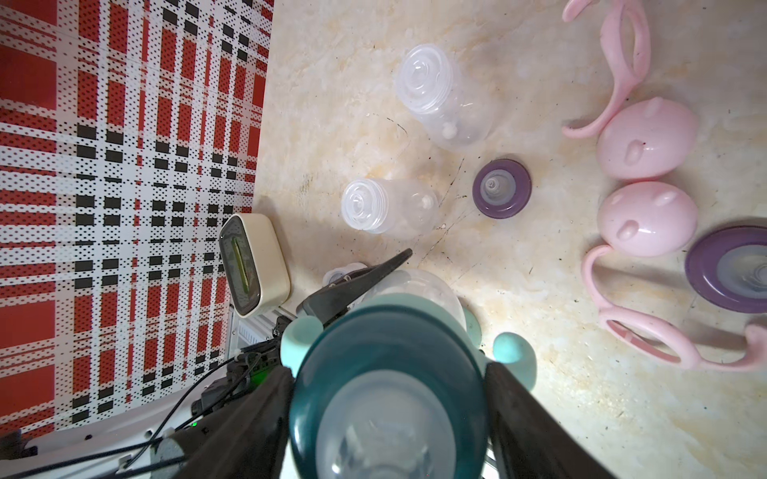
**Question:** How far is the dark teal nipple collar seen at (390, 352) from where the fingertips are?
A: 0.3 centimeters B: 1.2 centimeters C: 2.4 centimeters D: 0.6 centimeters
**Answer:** C

